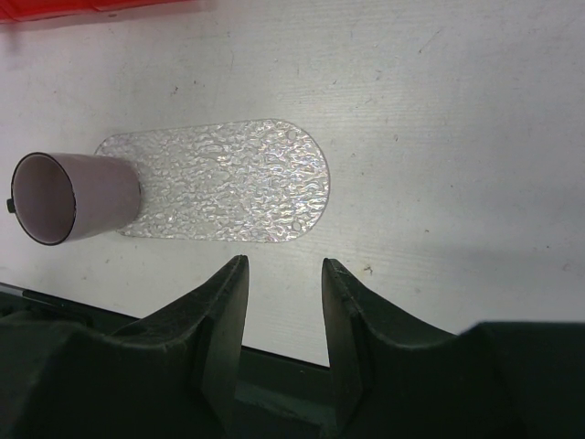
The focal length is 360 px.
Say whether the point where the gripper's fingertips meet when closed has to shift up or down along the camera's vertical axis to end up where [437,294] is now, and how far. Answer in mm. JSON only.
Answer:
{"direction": "down", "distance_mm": 46}

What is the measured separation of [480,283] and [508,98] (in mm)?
145

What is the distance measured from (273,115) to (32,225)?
0.865ft

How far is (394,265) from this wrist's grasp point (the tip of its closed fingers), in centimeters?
19.0

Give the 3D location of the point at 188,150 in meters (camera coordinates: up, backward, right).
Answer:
(0.070, -0.372, -0.105)

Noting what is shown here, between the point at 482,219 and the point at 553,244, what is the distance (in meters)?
0.052

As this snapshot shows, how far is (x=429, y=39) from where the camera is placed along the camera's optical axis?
27.5 cm

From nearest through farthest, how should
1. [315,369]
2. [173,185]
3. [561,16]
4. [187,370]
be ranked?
1. [187,370]
2. [561,16]
3. [315,369]
4. [173,185]

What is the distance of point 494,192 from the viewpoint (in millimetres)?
276

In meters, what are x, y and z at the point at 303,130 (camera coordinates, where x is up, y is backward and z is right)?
(0.079, -0.323, 0.011)

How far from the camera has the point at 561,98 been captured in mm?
251

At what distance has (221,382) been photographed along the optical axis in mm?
90

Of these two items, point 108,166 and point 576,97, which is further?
point 108,166

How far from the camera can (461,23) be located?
0.266 metres

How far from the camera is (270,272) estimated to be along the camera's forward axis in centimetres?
36.0

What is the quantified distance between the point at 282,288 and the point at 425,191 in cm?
16.3

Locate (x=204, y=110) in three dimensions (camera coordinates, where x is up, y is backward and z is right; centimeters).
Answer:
(10.8, -35.8, -8.6)

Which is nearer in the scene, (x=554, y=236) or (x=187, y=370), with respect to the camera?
(x=187, y=370)

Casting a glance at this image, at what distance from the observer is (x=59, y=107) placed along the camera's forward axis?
0.430 m

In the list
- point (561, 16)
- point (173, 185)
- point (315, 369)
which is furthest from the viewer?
point (173, 185)

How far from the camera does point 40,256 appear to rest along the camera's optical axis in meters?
0.490

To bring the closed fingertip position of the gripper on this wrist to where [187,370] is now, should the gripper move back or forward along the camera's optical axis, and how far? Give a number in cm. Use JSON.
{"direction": "back", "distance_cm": 8.9}

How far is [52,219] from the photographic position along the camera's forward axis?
37.3 cm

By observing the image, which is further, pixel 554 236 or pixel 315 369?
pixel 315 369

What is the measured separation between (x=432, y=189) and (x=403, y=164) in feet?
0.103

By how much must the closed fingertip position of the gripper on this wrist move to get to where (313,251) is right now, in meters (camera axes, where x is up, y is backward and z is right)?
(-0.012, -0.190, 0.025)

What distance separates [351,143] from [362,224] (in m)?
0.071
